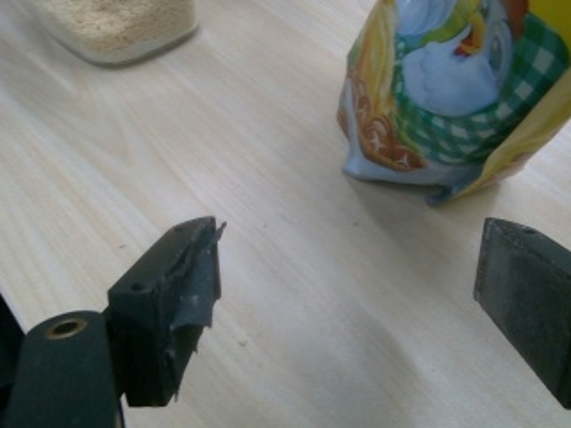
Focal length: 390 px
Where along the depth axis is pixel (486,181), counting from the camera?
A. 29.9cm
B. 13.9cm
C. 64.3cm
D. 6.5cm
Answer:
B. 13.9cm
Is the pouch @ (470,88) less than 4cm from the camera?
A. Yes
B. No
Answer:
B. No
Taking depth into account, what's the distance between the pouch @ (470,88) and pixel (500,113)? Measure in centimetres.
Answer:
1.1cm
